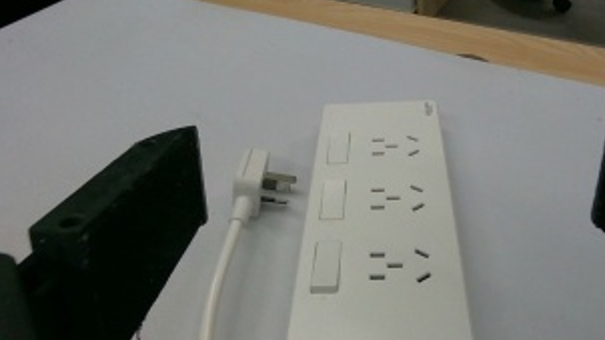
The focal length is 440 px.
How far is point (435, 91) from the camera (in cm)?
37.3
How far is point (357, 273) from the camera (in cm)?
22.2
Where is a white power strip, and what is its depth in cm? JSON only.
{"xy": [381, 299], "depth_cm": 21.0}
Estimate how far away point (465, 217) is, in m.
0.272
